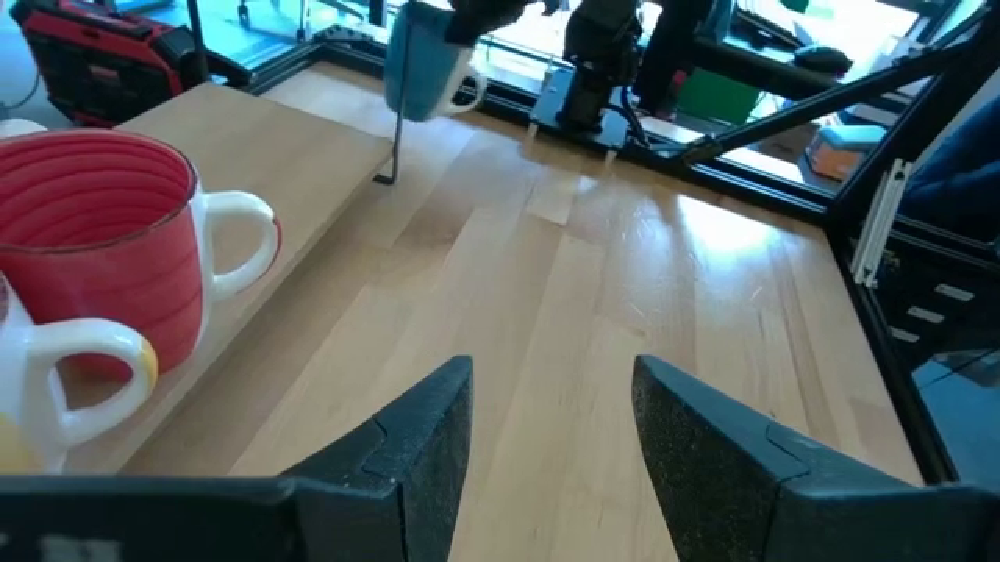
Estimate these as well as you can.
Question: For alignment with the red mug at x=110, y=213, how should the TCP move sideways and vertically in the tool frame? Use millimeters. Count left and up as positive.
Answer: [+207, +5]

Question: Find: distance between gripper tips and the blue mug at x=439, y=64. Use millimeters.
Answer: 438

Question: Suppose you drive the end effector forward by 280 millimeters. Would you still come up short of the red mug at x=110, y=213? Reply YES or NO.
Answer: NO

